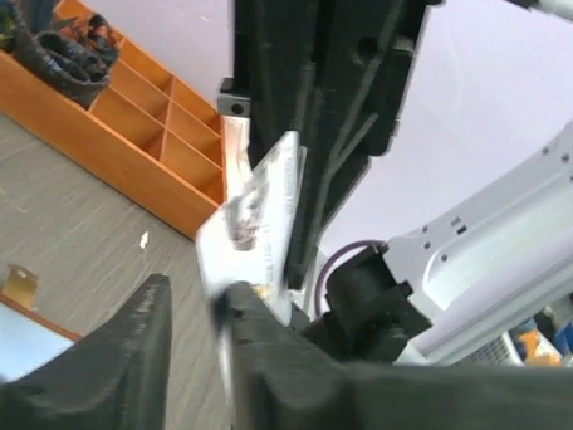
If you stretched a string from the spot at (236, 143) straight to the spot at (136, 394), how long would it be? My estimate is 69.4 cm.
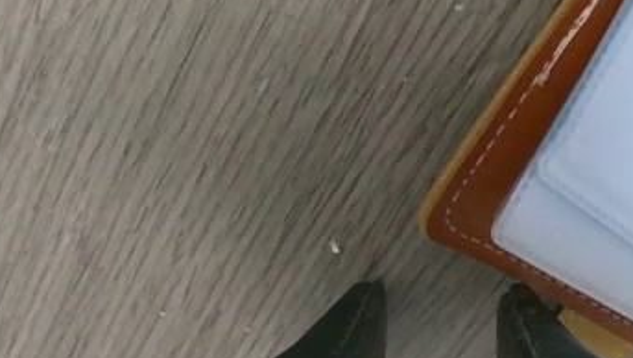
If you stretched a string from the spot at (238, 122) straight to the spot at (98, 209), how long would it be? My estimate is 2.9 cm.
